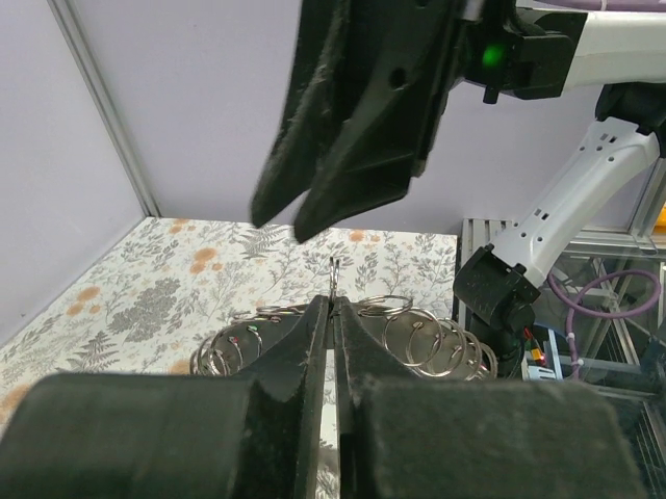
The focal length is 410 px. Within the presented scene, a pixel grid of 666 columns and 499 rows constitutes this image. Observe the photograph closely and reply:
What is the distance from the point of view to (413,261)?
716 millimetres

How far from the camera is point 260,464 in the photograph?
4.2 cm

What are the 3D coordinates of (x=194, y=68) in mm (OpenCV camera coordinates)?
(-264, -350, 750)

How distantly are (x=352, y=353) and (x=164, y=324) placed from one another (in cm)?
64.0

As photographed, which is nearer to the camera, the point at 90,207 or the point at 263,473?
the point at 263,473

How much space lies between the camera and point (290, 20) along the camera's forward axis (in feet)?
2.164

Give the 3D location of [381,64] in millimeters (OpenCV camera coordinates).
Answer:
(19, -81, 171)

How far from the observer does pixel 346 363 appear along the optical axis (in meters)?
0.086

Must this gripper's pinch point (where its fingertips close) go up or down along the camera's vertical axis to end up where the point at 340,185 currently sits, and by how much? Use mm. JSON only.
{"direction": "up", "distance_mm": 49}

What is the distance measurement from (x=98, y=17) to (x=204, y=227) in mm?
432

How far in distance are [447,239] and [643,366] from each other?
2.253ft

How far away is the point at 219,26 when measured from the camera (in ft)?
2.274

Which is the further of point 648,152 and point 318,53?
point 648,152

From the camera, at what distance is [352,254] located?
751 millimetres

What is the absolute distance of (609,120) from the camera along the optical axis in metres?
0.423

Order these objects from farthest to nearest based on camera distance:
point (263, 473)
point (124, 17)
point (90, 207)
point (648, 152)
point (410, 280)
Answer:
point (90, 207), point (124, 17), point (410, 280), point (648, 152), point (263, 473)

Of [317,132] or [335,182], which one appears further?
[317,132]

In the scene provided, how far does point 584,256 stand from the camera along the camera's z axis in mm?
714

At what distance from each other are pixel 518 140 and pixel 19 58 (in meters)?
0.858

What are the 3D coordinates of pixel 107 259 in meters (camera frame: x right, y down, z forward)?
(-0.471, 0.009, 0.830)

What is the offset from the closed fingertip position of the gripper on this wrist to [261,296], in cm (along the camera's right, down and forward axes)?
(-12.1, 5.2, 53.7)

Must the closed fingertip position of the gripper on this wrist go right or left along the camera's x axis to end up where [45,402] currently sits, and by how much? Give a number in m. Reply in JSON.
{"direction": "left", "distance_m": 0.021}

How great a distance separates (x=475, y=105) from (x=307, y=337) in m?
0.673

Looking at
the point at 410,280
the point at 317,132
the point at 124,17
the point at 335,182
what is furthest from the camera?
the point at 124,17

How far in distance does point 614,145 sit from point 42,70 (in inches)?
35.16

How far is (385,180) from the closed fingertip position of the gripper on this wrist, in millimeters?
87

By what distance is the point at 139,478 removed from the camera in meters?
0.030
